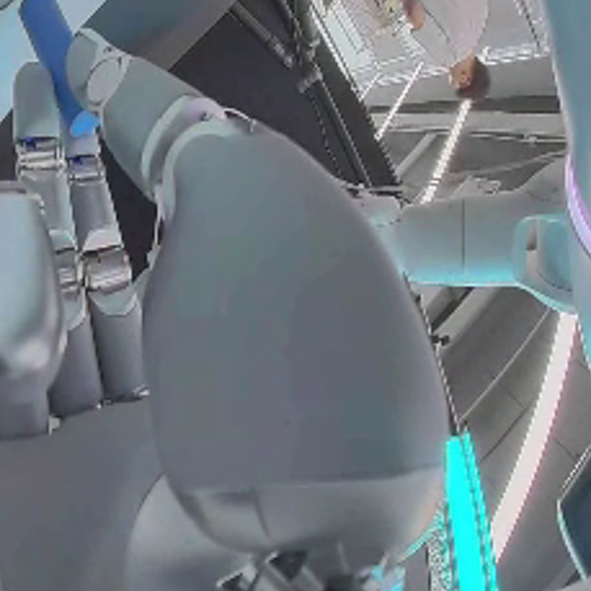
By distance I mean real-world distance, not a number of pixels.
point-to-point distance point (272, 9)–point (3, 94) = 620mm
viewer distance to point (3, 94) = 141mm
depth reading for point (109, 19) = 196mm
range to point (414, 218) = 476mm
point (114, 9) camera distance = 191mm
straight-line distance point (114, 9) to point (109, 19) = 9mm
